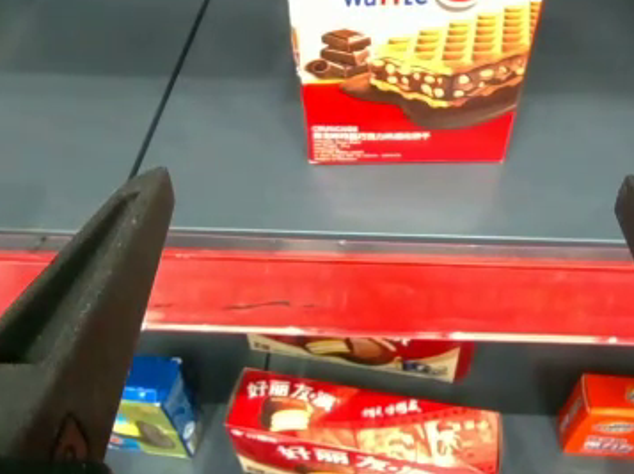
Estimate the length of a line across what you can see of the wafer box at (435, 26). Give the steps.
Physical span ~ 9.7 cm
Edges: (292, 26), (535, 26)
Span in pixels = 535 - 292 = 243 px
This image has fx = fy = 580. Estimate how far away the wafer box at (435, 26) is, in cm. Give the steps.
Distance = focal length * physical span / span in pixels = 580 * 9.7 / 243 = 23.2 cm
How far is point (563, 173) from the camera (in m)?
0.280
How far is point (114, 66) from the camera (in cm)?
34.1
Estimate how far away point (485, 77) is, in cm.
25.0
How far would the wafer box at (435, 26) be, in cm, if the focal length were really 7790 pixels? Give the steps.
Distance = focal length * physical span / span in pixels = 7790 * 9.7 / 243 = 311.0 cm
